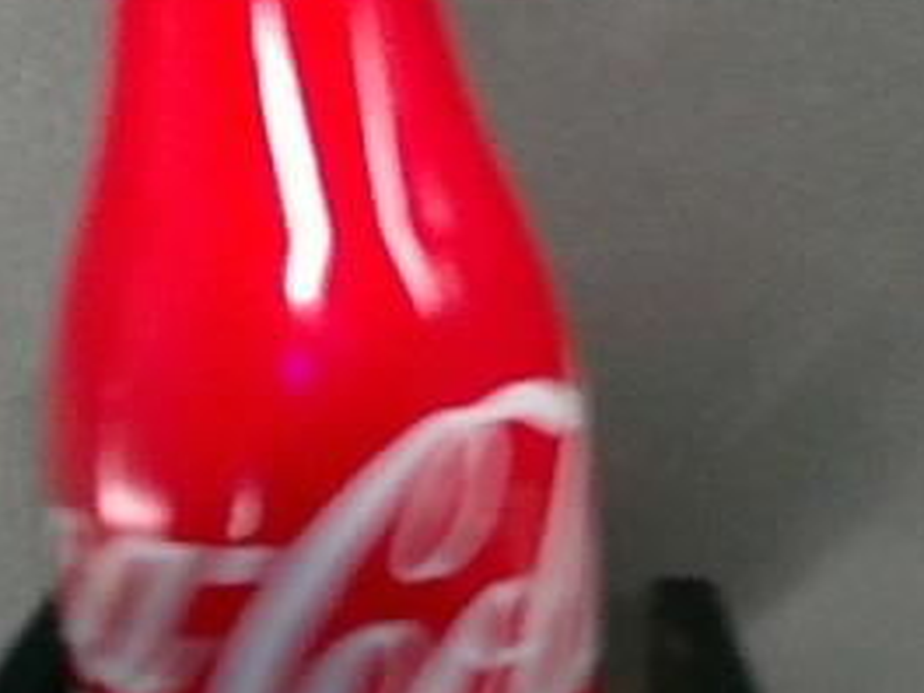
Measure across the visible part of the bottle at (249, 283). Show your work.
Actual size ~ 4.2 cm
Endpoints: (63, 292), (549, 271)
Size in the image = sqrt((549 - 63)**2 + (292 - 271)**2) = 486 px
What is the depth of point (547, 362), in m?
0.116
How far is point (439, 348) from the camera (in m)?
0.107
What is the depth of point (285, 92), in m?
0.108
